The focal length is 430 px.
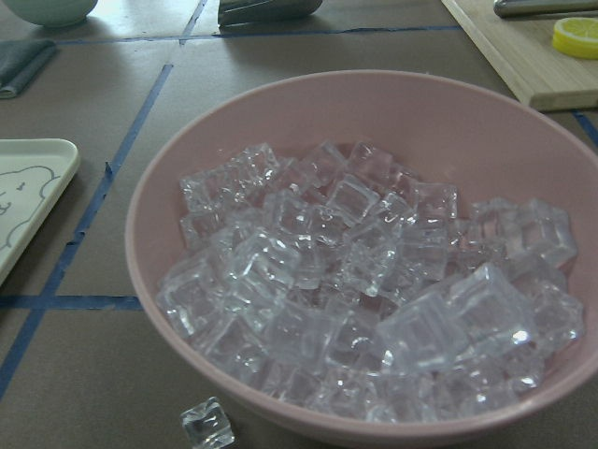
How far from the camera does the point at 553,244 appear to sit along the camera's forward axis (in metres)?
0.19

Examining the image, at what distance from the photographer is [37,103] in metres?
0.45

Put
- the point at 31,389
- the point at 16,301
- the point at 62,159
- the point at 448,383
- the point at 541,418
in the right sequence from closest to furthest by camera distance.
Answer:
the point at 448,383, the point at 541,418, the point at 31,389, the point at 16,301, the point at 62,159

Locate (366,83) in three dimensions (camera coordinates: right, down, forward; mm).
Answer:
(38, -82, 249)

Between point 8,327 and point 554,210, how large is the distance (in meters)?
0.30

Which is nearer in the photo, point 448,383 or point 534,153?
point 448,383

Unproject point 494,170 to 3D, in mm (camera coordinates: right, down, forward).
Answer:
(104, -30, 232)

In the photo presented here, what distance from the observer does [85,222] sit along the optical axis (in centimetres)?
32.0

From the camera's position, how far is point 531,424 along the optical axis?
0.20 meters

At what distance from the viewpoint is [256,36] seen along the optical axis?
537 mm

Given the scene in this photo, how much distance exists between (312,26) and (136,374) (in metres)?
0.47

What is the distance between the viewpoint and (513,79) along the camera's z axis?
0.41 m

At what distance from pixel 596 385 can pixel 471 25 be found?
0.41 m

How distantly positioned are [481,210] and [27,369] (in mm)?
259

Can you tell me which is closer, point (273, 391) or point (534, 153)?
point (273, 391)

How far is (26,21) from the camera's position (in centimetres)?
59.3

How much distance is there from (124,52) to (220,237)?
1.385 ft

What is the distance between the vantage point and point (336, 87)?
0.820 feet

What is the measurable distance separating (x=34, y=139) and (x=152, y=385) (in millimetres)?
265

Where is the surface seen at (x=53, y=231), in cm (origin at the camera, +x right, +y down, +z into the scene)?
(-17.8, 0.3, 31.4)

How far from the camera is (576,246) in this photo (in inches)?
7.34

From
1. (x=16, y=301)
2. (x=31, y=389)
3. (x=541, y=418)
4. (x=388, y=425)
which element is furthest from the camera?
(x=16, y=301)

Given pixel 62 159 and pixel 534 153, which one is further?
pixel 62 159
